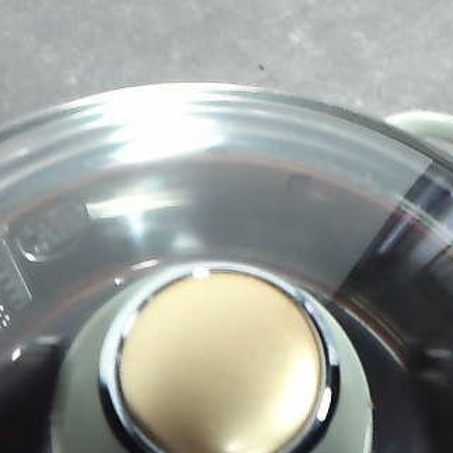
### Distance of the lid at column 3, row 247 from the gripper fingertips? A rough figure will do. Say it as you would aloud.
Five inches.

